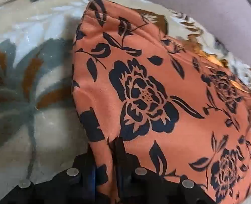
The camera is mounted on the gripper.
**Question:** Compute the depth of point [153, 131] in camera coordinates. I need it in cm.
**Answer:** 14.4 centimetres

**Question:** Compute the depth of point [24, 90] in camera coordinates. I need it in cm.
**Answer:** 11.5 centimetres

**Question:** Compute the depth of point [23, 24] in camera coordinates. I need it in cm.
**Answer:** 13.2 centimetres

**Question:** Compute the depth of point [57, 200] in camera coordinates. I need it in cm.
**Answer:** 5.4 centimetres

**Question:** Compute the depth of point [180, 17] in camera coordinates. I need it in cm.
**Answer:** 32.2 centimetres

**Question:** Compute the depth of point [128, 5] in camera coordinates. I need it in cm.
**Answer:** 24.4 centimetres

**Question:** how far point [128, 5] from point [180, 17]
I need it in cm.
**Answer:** 15.2 centimetres

